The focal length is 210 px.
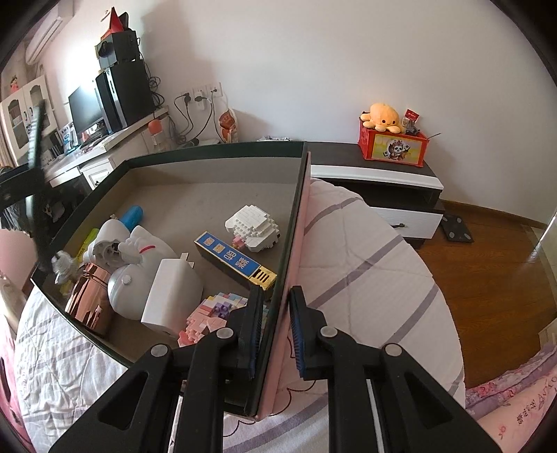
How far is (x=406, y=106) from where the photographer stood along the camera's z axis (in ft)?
2.651

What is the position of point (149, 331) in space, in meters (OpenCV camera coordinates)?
(-0.097, 0.072, 0.136)

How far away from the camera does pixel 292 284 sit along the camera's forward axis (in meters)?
0.129

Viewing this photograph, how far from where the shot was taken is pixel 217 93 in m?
0.931

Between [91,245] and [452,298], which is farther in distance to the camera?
[452,298]

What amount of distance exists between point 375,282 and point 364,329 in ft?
0.129

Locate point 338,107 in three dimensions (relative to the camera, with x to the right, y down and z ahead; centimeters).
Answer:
(32.8, -66.8, 90.8)

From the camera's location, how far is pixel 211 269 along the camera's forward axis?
172 mm

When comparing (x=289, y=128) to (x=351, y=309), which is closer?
(x=351, y=309)

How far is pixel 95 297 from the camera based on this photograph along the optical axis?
0.124 m

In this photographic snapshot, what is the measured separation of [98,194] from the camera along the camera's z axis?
0.719ft

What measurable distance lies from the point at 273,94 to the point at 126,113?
0.756 m

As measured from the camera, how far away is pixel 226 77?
86.2cm

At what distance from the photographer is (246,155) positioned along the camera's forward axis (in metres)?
0.230

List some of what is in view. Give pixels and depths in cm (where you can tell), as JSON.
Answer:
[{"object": "white brick model", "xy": [254, 225], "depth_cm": 16.7}, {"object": "copper can", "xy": [90, 300]}, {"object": "blue label", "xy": [231, 260], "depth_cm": 15.4}, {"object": "white charger", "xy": [170, 300], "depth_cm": 11.5}]

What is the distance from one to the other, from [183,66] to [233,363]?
4.326 feet

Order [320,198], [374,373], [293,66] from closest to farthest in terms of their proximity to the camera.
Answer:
1. [374,373]
2. [320,198]
3. [293,66]

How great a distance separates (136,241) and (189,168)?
14.9 cm
